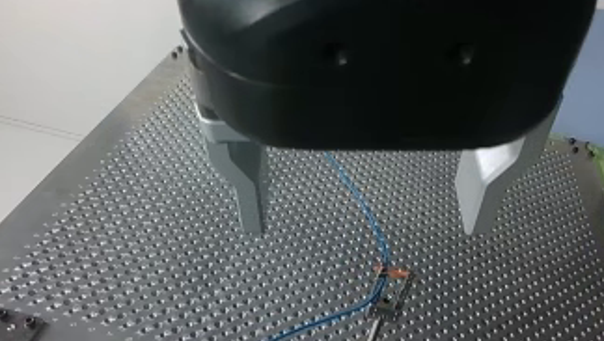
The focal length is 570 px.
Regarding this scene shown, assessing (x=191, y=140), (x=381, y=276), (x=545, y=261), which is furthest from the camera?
(x=191, y=140)

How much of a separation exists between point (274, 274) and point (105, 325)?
0.20 meters

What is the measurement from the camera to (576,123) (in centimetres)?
109.9

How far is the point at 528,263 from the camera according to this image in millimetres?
764

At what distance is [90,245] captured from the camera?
683 millimetres

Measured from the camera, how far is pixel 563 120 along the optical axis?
3.619ft

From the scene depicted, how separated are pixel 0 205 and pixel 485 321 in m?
1.50

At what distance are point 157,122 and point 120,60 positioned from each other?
3.024 ft

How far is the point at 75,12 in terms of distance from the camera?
1.68 metres

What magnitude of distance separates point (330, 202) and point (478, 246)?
21.6cm

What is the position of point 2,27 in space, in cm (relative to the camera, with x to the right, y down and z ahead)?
(-90.2, -43.2, 177.2)

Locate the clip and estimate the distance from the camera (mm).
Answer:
(392, 276), 502 mm

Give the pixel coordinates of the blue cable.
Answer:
(366, 211)

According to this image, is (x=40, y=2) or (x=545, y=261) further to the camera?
(x=40, y=2)

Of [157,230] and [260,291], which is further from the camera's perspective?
[157,230]

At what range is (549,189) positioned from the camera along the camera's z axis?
0.92m

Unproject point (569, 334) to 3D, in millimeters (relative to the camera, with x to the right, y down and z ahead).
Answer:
(325, 199, 671)

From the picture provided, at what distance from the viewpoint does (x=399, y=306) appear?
0.51m

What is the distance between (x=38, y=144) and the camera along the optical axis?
76.36 inches
